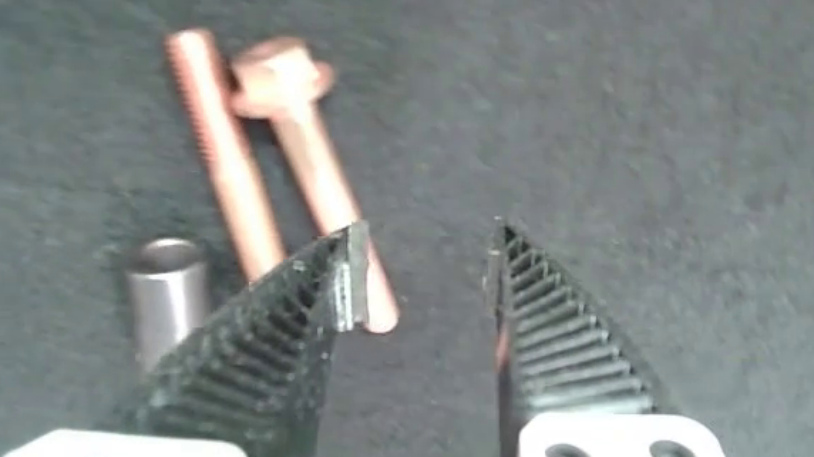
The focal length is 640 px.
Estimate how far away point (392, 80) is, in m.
0.136
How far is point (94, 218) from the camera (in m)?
0.140
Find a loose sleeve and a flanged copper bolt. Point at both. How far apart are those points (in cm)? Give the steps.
Loose sleeve: pixel (170, 296), depth ≈ 13.8 cm
Flanged copper bolt: pixel (313, 188), depth ≈ 13.6 cm
Difference across the image ≈ 3.9 cm
Depth difference = 13.8 − 13.6 = 0.2 cm
Straight-line distance = √(difference across the image² + depth difference²) = √(3.9² + 0.2²) = 3.9 cm
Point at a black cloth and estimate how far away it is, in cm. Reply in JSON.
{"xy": [686, 41], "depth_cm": 14.1}
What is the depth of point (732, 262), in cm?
16.5
